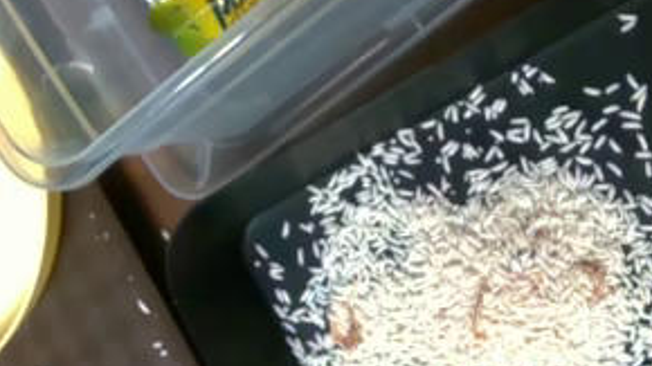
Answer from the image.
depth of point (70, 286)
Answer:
33.3 centimeters
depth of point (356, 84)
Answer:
27.9 centimeters
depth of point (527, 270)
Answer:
26.1 centimeters
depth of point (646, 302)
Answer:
24.7 centimeters
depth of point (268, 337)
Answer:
29.7 centimeters
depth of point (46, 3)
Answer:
32.0 centimeters
